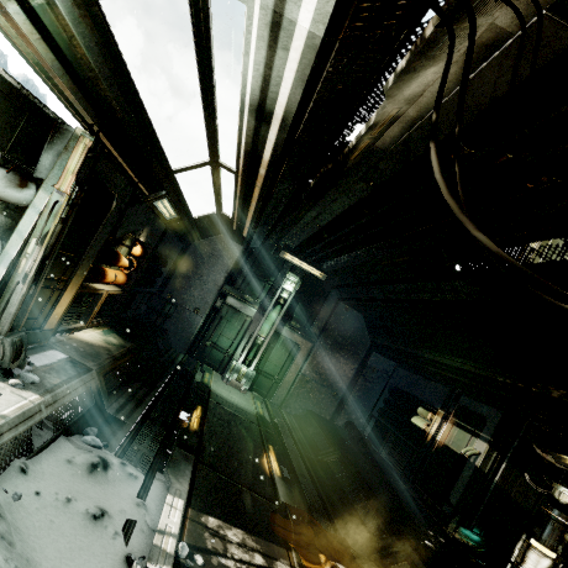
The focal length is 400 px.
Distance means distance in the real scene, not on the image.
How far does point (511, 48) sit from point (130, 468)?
5.34 m

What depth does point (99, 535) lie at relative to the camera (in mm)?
3228

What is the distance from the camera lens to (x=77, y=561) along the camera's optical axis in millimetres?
2863

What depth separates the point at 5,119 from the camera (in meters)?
3.64

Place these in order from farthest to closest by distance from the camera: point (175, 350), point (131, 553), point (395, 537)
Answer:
point (175, 350) → point (395, 537) → point (131, 553)

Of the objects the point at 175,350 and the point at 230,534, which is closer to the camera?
the point at 230,534

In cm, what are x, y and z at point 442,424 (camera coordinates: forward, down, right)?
(1006, 341, 379)

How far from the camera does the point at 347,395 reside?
13418 millimetres

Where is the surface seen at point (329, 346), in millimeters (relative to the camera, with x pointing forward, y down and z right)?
(13377, 2085, 1429)

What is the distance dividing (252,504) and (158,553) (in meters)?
2.27

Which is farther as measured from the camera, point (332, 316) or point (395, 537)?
point (332, 316)

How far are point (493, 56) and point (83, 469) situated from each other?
5173mm

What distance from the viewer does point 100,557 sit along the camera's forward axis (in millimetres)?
3038

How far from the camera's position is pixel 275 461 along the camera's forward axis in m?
7.68

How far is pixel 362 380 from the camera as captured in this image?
1350 centimetres

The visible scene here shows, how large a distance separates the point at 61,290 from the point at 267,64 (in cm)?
404

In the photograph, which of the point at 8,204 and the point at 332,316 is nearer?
the point at 8,204

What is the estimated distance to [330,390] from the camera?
13.3m

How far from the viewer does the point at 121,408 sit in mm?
6017

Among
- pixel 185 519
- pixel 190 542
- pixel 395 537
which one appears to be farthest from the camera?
pixel 395 537

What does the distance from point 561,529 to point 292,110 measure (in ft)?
17.8

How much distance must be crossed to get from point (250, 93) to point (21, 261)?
112 inches

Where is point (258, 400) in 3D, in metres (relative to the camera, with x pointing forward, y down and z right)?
(12.10, 3.59, -0.83)
